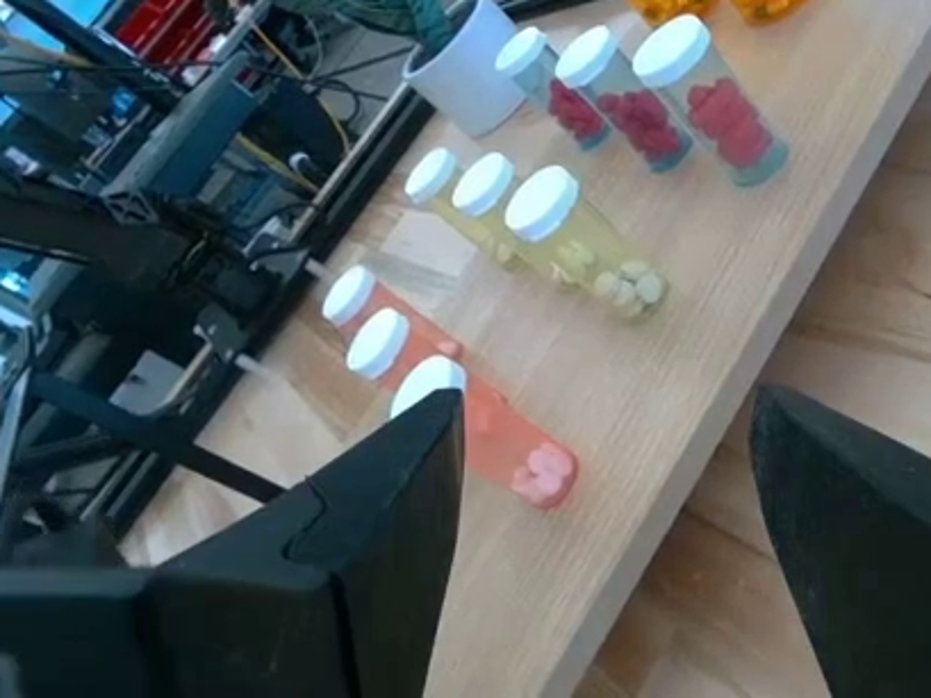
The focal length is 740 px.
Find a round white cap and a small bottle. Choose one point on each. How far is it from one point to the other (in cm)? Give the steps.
Round white cap: pixel (379, 344), depth ≈ 26.4 cm
Small bottle: pixel (681, 69), depth ≈ 24.2 cm
Gap in the image plane ≈ 13.9 cm
Depth gap = 26.4 - 24.2 = 2.2 cm
Straight-line distance = √(gap in the image plane² + depth gap²) = √(13.9² + 2.2²) = 14.1 cm
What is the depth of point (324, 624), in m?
0.057
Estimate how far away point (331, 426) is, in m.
0.526
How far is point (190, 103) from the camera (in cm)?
133.5
